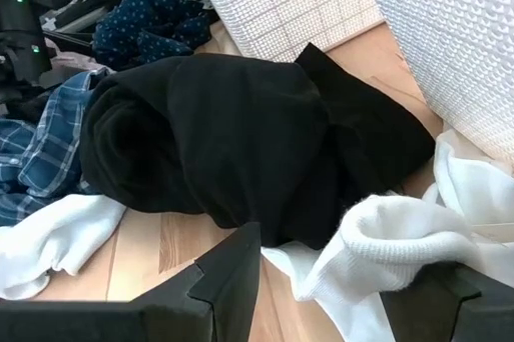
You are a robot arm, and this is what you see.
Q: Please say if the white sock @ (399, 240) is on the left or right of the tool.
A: Should be right.
